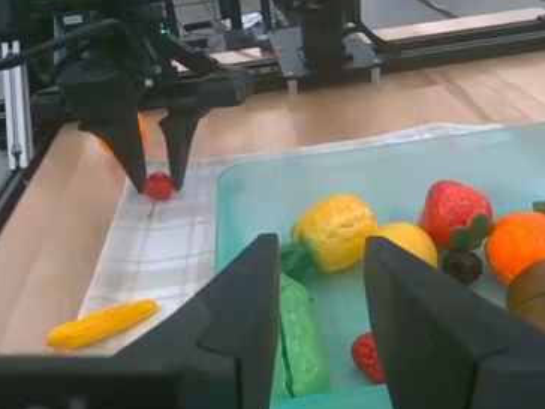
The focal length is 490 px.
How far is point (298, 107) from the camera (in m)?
0.574
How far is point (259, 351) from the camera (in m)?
0.078
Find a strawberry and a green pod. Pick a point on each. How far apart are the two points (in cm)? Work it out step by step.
Strawberry: pixel (455, 204), depth ≈ 30.3 cm
Green pod: pixel (303, 378), depth ≈ 23.7 cm
Difference in the image plane ≈ 12.8 cm
Depth difference = 30.3 - 23.7 = 6.6 cm
Straight-line distance = √(difference in the image plane² + depth difference²) = √(12.8² + 6.6²) = 14.4 cm
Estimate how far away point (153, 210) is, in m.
0.416
